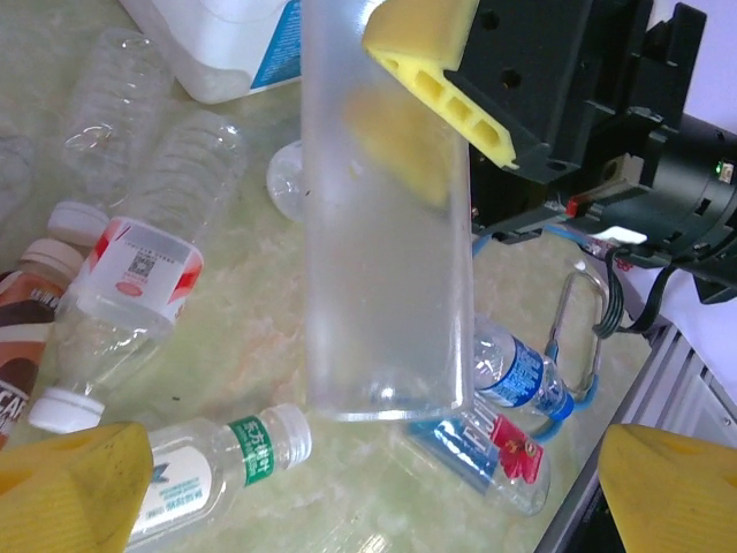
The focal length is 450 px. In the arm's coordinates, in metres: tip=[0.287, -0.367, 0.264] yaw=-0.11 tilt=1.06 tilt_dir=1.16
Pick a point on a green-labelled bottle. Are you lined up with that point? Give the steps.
Green-labelled bottle: pixel (219, 455)
Spot straight below the gripper: (211, 469)
Error right in the picture ≈ 0.004 m
Error up in the picture ≈ 0.008 m
Picture right, in the arm's axes = (cos(yaw), sin(yaw)) = (cos(-0.11), sin(-0.11)) = (0.994, -0.110)
Picture up, in the arm's axes = (-sin(yaw), cos(yaw)) = (0.110, 0.994)
Move = error right × picture right + error up × picture up = 0.004 × (0.994, -0.110) + 0.008 × (0.110, 0.994) = (0.005, 0.008) m
New position = tip + move = (0.287, -0.367) + (0.005, 0.008) = (0.292, -0.359) m
Distance to move = √(0.005² + 0.008²) = 0.009 m
Lined up (within 0.02 m)? 0.009 < 0.02, so yes
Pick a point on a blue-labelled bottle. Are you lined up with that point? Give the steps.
Blue-labelled bottle: pixel (524, 375)
Spot straight below the gripper: (211, 469)
Error right in the picture ≈ 0.237 m
Error up in the picture ≈ 0.083 m
Picture right, in the arm's axes = (cos(yaw), sin(yaw)) = (cos(-0.11), sin(-0.11)) = (0.994, -0.110)
Picture up, in the arm's axes = (-sin(yaw), cos(yaw)) = (0.110, 0.994)
Move = error right × picture right + error up × picture up = 0.237 × (0.994, -0.110) + 0.083 × (0.110, 0.994) = (0.245, 0.056) m
New position = tip + move = (0.287, -0.367) + (0.245, 0.056) = (0.532, -0.311) m
Distance to move = √(0.245² + 0.056²) = 0.251 m
Lined up (within 0.02 m)? 0.251 ≥ 0.02, so no
